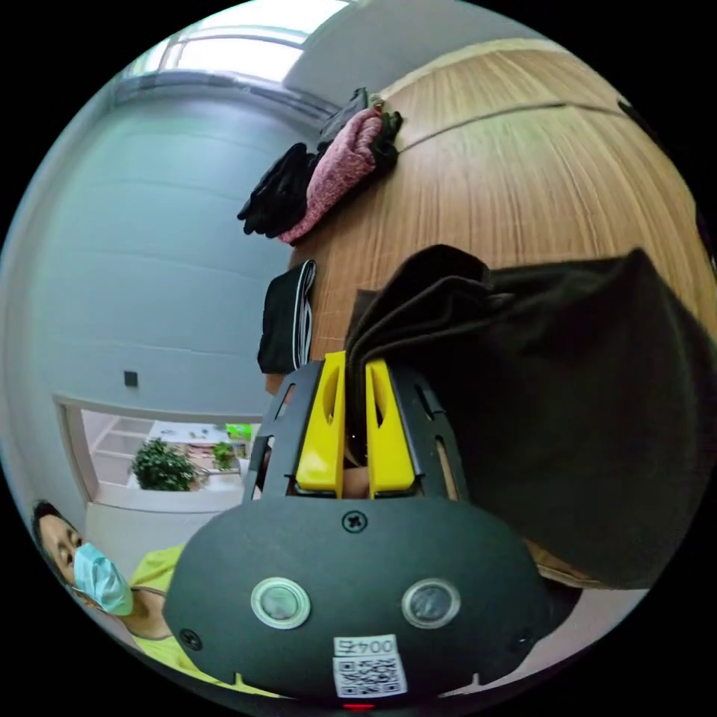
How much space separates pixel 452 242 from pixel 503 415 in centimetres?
28.5

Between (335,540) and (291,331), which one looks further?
(291,331)

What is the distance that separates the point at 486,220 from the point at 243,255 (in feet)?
5.449

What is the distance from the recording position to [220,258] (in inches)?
48.64

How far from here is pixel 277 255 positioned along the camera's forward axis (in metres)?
1.493

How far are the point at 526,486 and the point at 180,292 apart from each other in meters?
1.869

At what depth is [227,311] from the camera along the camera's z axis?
4.441 feet

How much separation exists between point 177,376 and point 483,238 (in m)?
1.812

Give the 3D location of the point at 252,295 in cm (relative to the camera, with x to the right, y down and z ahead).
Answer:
(-84.0, -54.0, 144.3)

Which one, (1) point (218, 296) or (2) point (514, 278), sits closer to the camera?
(2) point (514, 278)

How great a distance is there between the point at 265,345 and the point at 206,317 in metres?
0.884

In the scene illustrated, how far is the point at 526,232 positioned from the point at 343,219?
58.2 cm

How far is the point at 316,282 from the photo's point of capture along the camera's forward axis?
70.1 centimetres

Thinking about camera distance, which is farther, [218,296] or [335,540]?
[218,296]

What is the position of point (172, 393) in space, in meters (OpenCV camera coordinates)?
(-1.389, 0.210, 1.172)

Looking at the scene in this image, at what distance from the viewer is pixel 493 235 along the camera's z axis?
0.245 metres

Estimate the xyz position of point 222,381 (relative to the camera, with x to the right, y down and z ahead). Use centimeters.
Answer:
(-106.4, 12.1, 140.5)

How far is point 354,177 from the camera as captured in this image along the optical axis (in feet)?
1.537

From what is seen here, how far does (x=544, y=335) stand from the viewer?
175mm

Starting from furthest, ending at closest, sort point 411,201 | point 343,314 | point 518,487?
point 343,314
point 411,201
point 518,487

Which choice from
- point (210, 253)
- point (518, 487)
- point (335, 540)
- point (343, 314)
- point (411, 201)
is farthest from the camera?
point (210, 253)

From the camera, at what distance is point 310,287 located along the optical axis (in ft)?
2.407

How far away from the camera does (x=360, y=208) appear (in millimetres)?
536
